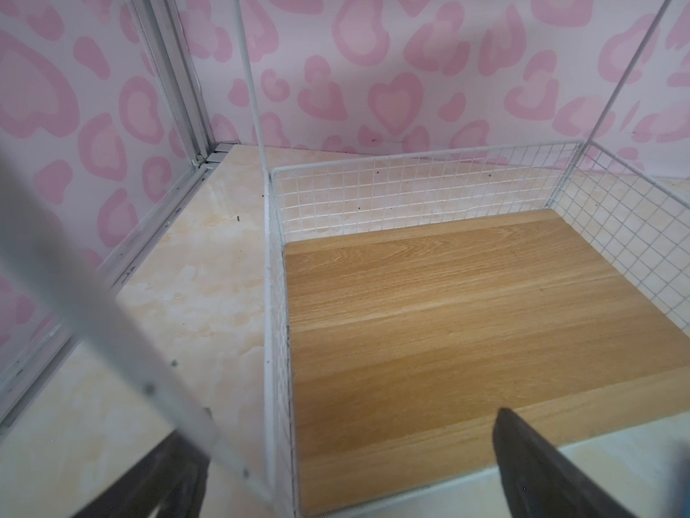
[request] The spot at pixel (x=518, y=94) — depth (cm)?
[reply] roughly 37.4 centimeters
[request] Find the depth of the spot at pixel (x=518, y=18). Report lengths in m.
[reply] roughly 0.325 meters
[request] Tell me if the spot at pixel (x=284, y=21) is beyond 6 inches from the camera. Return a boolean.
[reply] true
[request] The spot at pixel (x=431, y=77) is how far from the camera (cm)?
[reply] roughly 37.3 centimeters
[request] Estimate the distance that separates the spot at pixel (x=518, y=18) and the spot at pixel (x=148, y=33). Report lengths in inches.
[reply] roughly 17.1 inches
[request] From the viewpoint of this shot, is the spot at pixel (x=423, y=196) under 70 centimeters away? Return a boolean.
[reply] true
